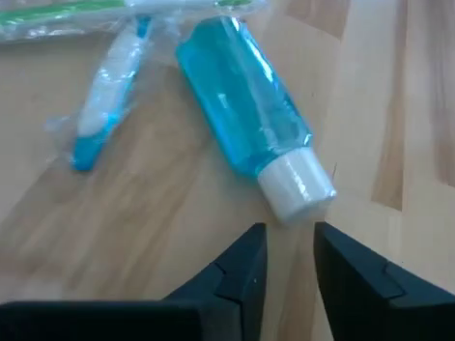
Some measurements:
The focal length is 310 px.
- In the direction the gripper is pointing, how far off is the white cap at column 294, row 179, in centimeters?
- About 0.5 cm along the axis.
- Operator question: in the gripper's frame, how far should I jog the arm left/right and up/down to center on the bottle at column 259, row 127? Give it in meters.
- Move 0.012 m to the left and 0.034 m up.
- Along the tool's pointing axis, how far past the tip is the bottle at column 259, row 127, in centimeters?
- 1.5 cm.
